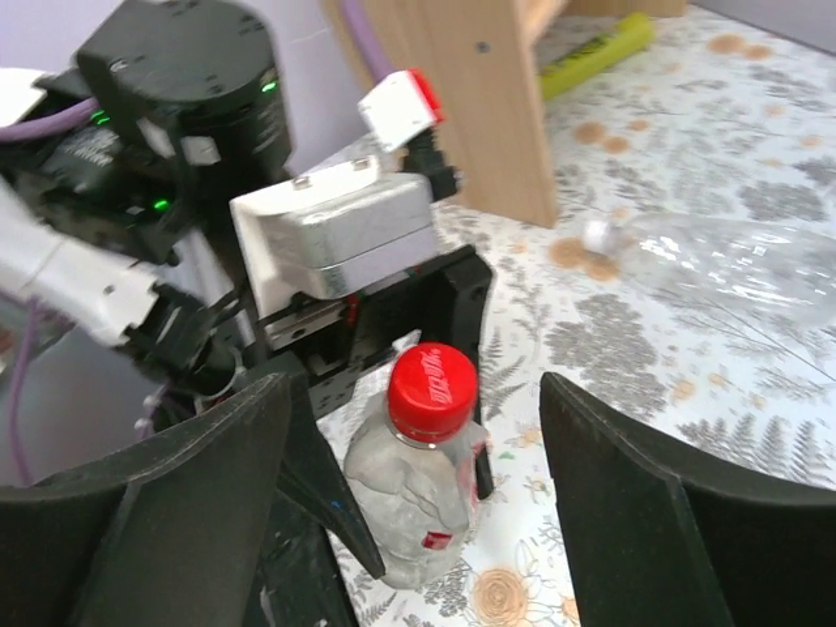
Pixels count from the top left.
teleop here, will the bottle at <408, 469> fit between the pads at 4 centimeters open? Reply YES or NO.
NO
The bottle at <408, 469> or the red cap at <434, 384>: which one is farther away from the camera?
The bottle
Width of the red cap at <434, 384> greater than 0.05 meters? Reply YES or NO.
NO
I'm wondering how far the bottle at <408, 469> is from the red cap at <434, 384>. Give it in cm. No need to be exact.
4 centimeters
